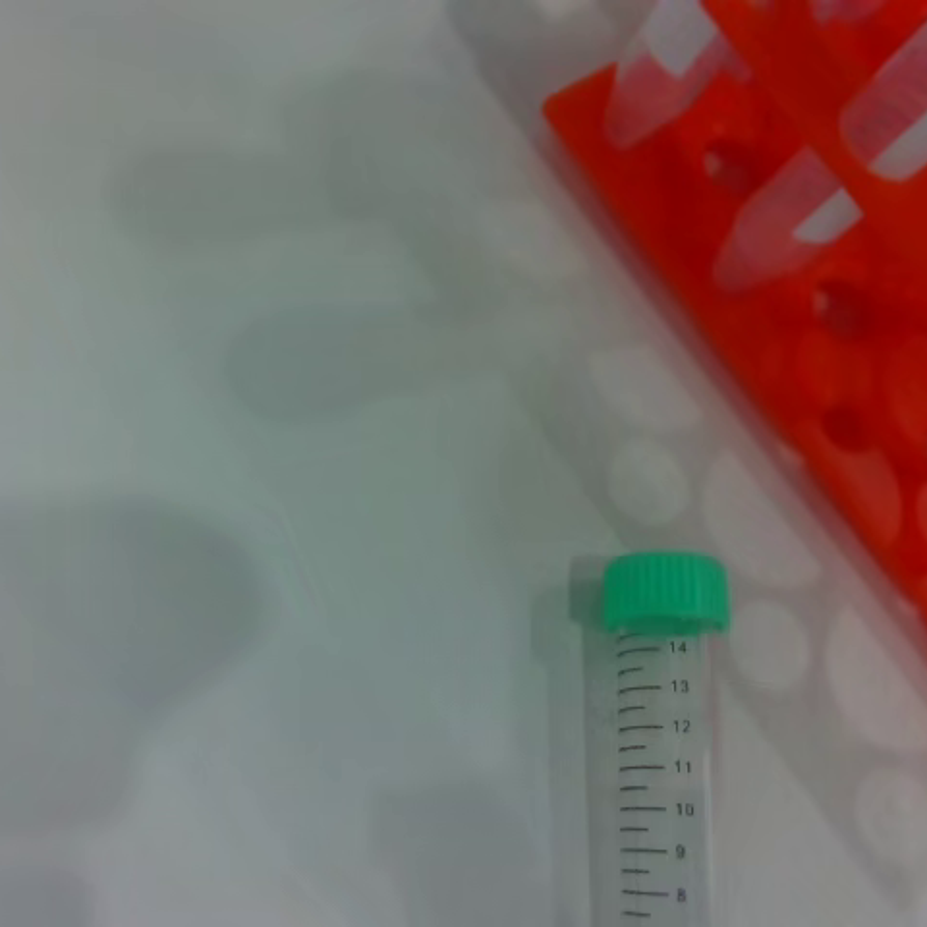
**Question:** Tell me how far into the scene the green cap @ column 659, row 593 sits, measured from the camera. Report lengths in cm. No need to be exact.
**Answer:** 19

